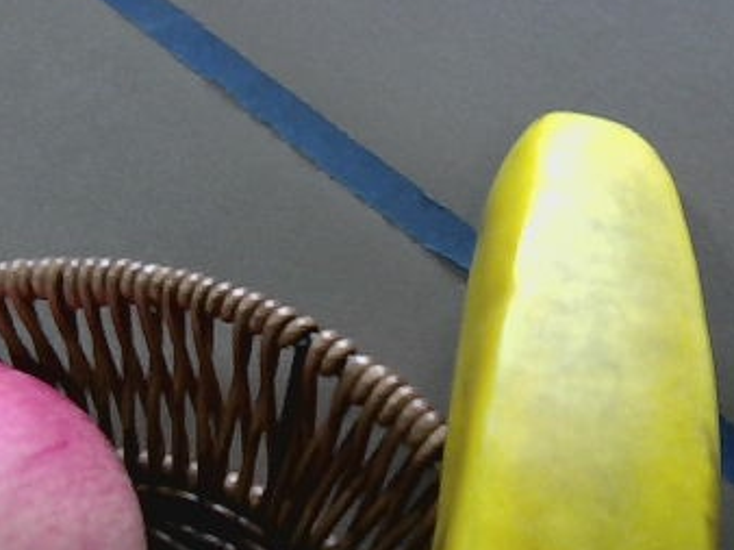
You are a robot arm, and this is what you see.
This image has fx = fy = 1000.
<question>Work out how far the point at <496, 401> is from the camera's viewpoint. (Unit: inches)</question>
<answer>5.6</answer>
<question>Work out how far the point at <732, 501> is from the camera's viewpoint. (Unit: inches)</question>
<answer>8.0</answer>
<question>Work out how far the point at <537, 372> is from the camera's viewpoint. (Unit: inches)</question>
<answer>5.6</answer>
